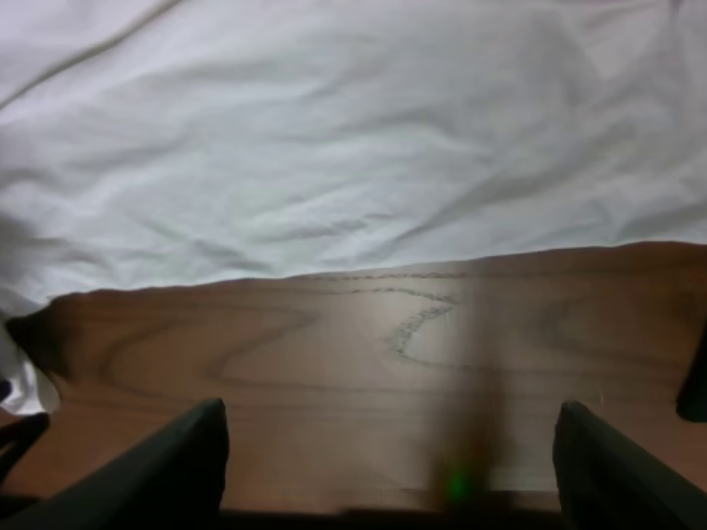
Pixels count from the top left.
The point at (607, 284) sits 25.7 cm from the camera.
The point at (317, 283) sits 30.2 cm from the camera.
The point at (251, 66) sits 25.0 cm from the camera.
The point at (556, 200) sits 24.3 cm from the camera.
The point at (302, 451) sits 37.6 cm from the camera.
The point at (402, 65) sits 23.2 cm from the camera.
